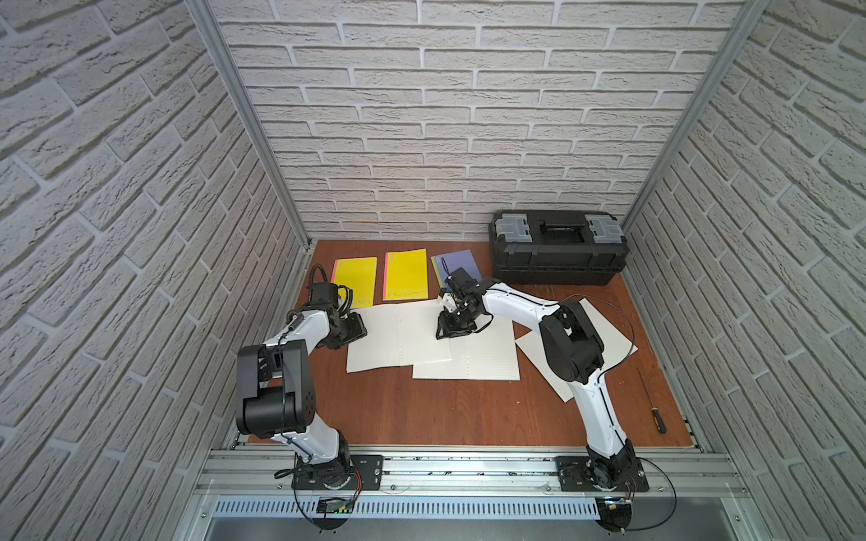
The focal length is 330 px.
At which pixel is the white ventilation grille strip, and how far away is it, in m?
(292, 508), 0.713 m
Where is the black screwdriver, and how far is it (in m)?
(657, 418), 0.831 m
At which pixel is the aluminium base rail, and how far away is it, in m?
(408, 473), 0.772 m
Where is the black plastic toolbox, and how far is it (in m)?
(528, 247), 0.987 m
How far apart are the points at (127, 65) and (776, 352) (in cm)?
132.0
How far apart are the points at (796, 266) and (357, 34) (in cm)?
103.9
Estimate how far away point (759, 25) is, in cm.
70.9
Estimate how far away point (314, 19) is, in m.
0.733
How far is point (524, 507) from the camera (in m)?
0.720
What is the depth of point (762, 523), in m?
0.705
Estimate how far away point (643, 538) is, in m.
1.099
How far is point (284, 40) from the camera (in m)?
0.767
